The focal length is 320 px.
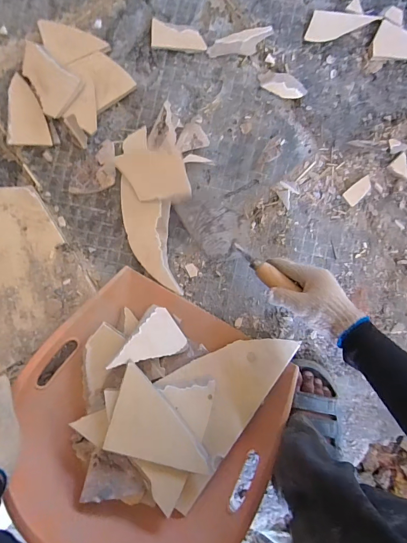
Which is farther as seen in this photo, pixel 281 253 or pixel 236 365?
pixel 281 253

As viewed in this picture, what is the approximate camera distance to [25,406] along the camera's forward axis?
495mm

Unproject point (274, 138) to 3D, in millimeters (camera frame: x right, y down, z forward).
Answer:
(131, -250, 613)

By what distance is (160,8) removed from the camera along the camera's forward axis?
2.012ft

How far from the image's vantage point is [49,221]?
1.903 ft

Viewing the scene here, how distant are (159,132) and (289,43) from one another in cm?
30.2

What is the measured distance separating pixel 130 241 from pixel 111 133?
21.0 cm

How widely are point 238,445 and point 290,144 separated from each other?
0.551 meters

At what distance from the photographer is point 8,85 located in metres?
0.601

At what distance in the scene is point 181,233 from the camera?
59.8 centimetres

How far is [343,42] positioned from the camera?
0.623 metres

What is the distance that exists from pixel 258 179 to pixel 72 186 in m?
0.349

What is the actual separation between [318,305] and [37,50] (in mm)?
661

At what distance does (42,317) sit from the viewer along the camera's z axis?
573mm

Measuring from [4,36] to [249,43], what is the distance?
467 mm

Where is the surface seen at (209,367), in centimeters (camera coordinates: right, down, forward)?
(0.9, 16.5, 54.7)

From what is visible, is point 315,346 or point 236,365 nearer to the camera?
point 236,365

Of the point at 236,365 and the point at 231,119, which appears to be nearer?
the point at 236,365

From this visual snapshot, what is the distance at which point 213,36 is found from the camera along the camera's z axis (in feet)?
2.017

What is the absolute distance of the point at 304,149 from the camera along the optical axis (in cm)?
61.8

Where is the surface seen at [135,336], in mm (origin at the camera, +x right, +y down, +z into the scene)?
(-113, 109, 525)
